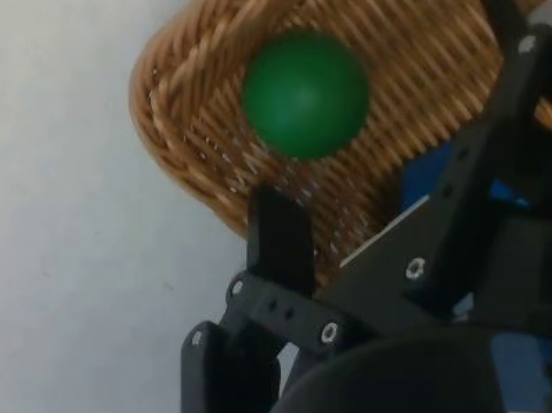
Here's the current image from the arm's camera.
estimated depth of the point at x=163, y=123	27.1 centimetres
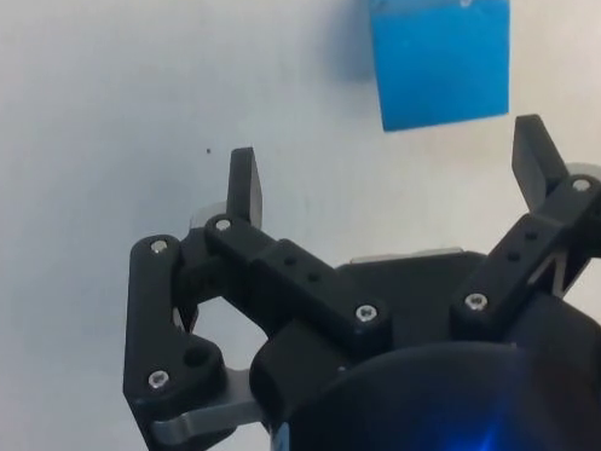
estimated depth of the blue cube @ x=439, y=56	28.2 centimetres
